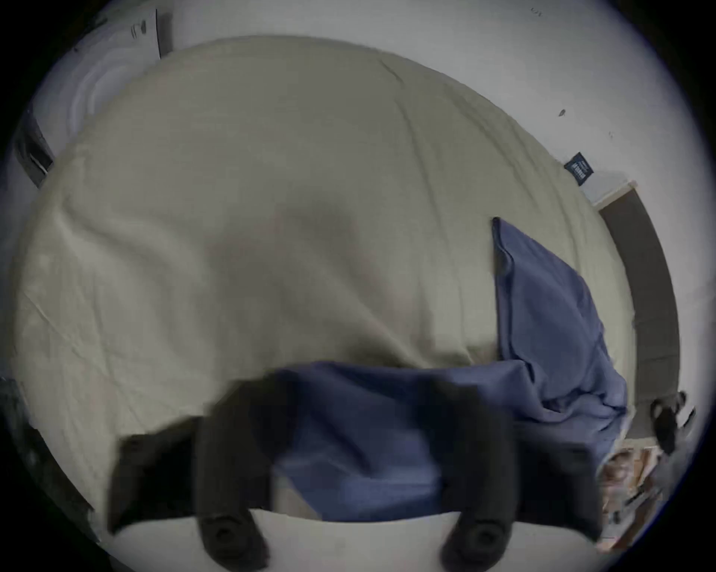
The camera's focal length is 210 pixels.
Point [333, 139] is farther from the camera than point [307, 202] by 0.023 m.
In terms of distance to the camera, between point [201, 269] and point [282, 139] the larger belongs to point [282, 139].
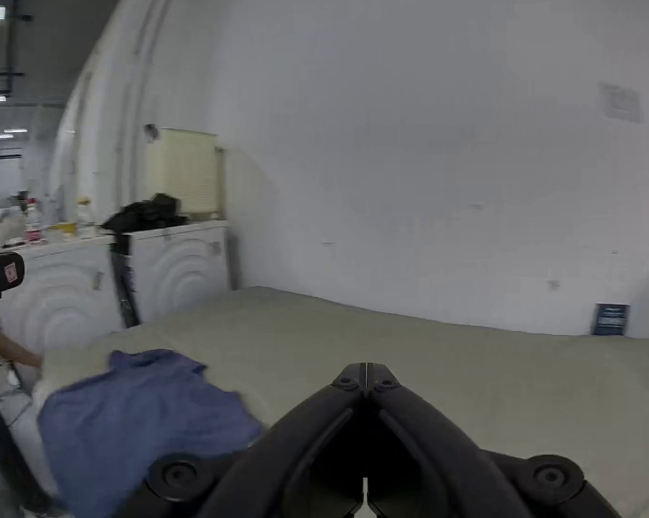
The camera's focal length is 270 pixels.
In terms of distance to the camera, between point [243, 266] and point [259, 329] the larger belongs to point [243, 266].
